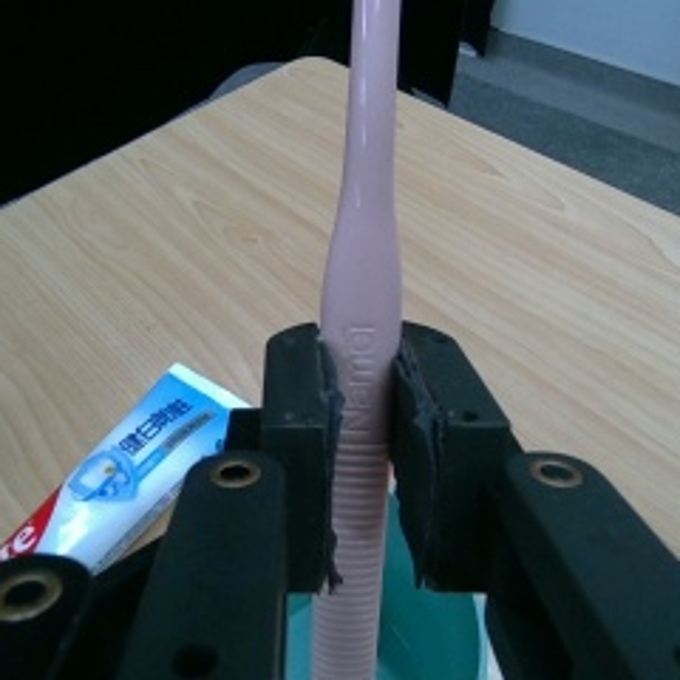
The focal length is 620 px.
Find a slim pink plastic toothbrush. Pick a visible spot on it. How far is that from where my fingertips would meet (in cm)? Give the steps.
Where the fingertips would meet: pixel (350, 375), depth ≈ 11.2 cm
Slim pink plastic toothbrush: pixel (364, 296), depth ≈ 8.7 cm
Ahead = object depth - fingertip depth = 8.7 - 11.2 = -2.5 cm
Right of the fingertips ≈ 0.0 cm
Down from the fingertips ≈ -1.3 cm
Straight-line distance = sqrt(ahead^2 + right^2 + down^2) = sqrt((-2.5)^2 + 0.0^2 + (-1.3)^2) = 2.8 cm
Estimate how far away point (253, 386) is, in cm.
33.0
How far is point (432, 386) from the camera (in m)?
0.08
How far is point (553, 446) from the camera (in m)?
0.29
